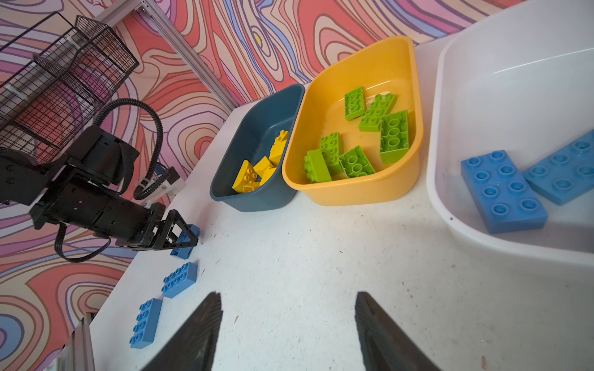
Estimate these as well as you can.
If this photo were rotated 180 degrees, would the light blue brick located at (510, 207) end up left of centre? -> yes
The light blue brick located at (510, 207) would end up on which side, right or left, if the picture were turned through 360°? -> right
